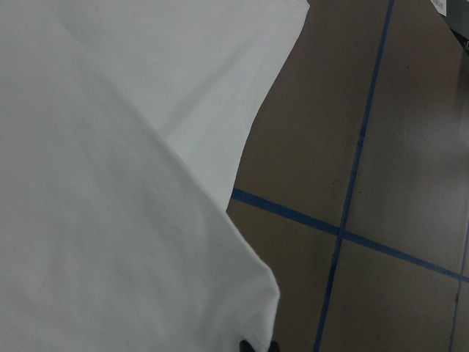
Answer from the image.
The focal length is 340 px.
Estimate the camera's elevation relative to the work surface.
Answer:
approx. 242 millimetres
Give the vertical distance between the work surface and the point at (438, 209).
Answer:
approx. 0 millimetres
